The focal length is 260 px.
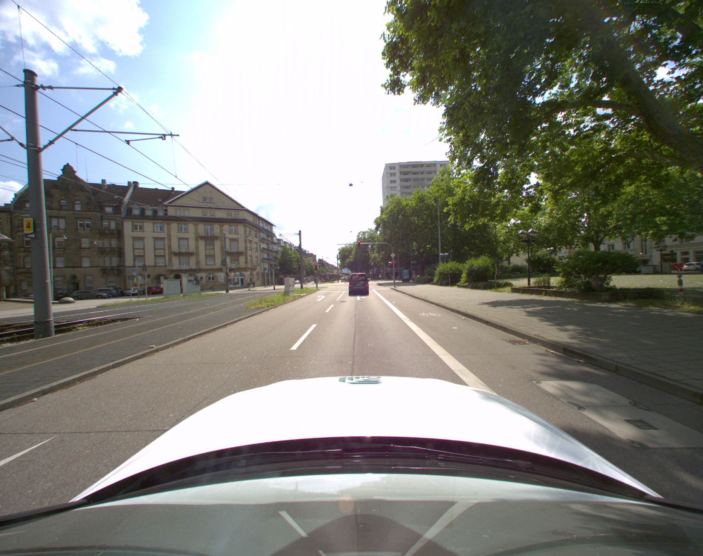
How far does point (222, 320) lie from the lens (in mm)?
9321

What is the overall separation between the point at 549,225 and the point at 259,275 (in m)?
64.5

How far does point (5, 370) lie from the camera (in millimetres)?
4642

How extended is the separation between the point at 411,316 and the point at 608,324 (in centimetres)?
529

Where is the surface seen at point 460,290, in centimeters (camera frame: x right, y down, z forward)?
(769, 105, 1937)

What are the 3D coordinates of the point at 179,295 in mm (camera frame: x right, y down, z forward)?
(-17732, 1854, 26430)

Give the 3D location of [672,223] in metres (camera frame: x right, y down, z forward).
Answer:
(33.31, -5.52, 27.70)

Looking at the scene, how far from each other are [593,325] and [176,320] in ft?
42.9

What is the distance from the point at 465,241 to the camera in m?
51.9

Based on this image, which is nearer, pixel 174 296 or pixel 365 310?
pixel 365 310

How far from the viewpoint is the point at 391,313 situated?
425 inches

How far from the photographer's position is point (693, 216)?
2612cm

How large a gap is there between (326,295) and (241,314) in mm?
11857

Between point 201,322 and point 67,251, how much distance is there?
63623mm

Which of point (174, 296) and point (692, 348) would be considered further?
point (174, 296)

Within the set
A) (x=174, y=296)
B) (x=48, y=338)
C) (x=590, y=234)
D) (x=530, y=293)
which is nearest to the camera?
(x=48, y=338)

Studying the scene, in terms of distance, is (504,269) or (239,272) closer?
(504,269)

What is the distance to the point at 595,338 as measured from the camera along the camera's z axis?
540 centimetres

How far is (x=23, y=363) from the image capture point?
5.01m

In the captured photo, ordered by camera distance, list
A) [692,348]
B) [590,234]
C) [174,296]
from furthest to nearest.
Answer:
[590,234]
[174,296]
[692,348]

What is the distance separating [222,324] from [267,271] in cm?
7139

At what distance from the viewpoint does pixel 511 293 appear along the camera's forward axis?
1511 cm

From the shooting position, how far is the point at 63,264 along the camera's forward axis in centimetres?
4923
